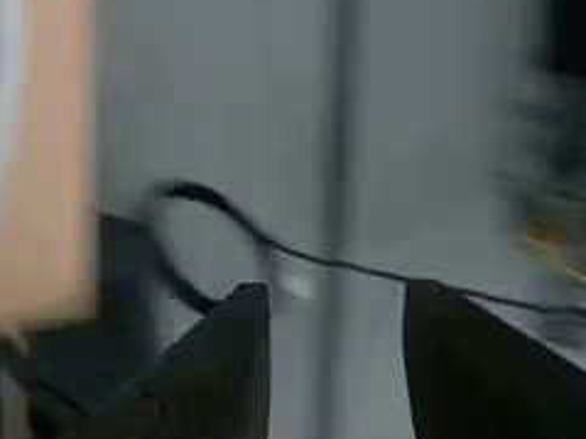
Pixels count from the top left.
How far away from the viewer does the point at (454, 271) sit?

about 2.19 m

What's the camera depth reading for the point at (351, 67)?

about 1.78 m

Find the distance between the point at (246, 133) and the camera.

about 1.60 m

